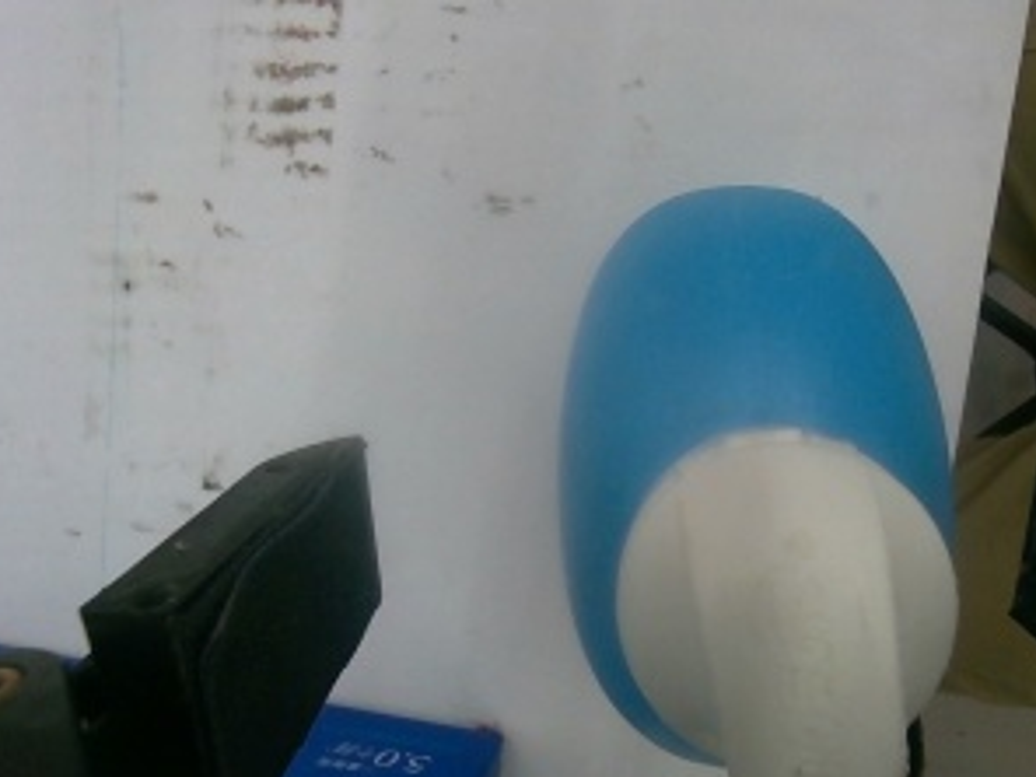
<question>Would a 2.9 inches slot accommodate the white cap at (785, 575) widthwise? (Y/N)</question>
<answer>Y</answer>
